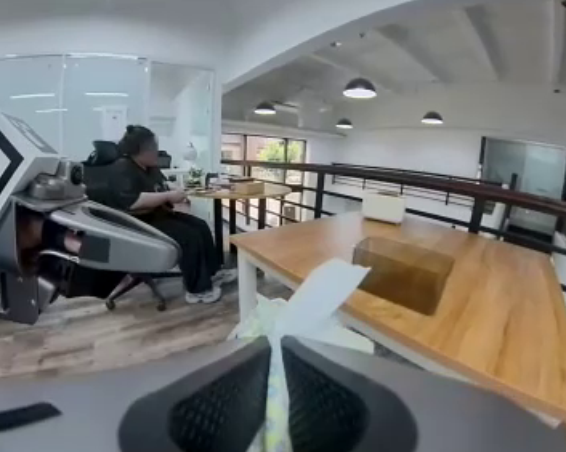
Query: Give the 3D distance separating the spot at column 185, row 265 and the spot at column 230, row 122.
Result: The spot at column 185, row 265 and the spot at column 230, row 122 sit about 5.6 metres from each other.
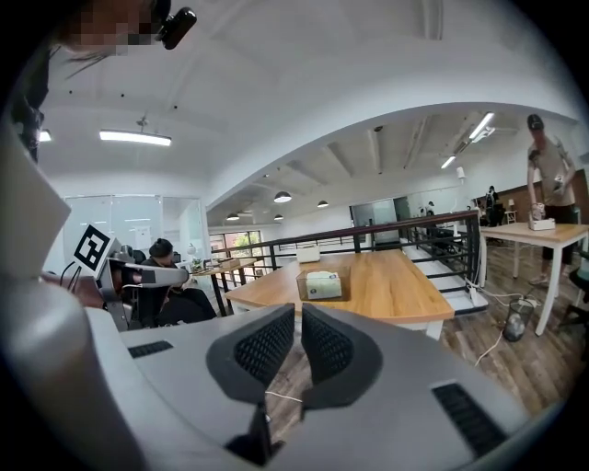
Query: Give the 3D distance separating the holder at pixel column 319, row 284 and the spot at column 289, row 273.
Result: The holder at pixel column 319, row 284 and the spot at column 289, row 273 sit about 0.5 metres from each other.
